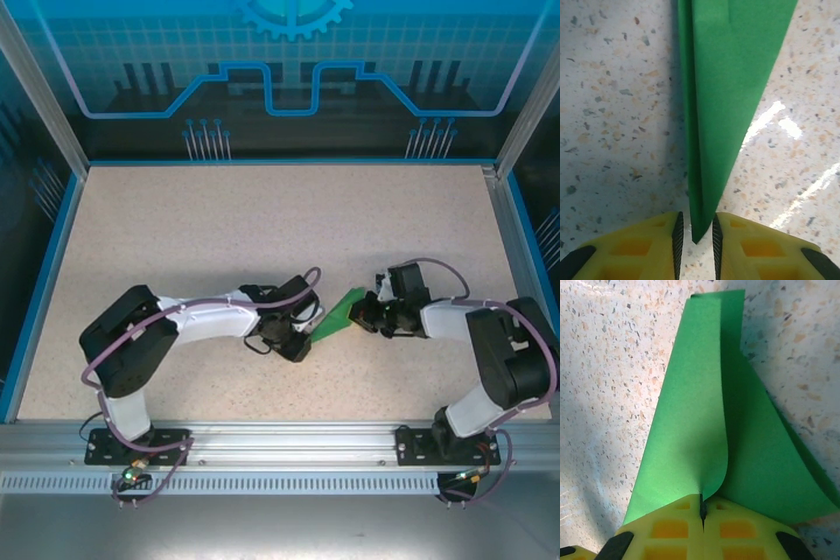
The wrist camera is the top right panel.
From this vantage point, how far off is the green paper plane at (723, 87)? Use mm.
82 mm
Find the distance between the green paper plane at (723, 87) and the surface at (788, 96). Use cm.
3.3 cm
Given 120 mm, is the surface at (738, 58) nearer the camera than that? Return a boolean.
true
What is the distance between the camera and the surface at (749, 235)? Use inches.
2.8 in
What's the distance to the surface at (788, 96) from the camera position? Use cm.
9.7 cm
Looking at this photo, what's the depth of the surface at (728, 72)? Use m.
0.082 m
